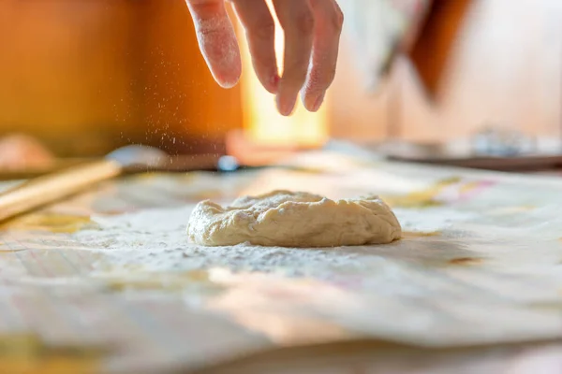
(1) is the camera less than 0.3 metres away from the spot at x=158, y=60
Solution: No.
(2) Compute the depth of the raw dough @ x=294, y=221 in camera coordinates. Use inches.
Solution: About 25.1 inches.
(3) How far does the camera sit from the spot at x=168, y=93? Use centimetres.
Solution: About 68.7 centimetres.
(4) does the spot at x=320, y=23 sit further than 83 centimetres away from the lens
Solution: No.
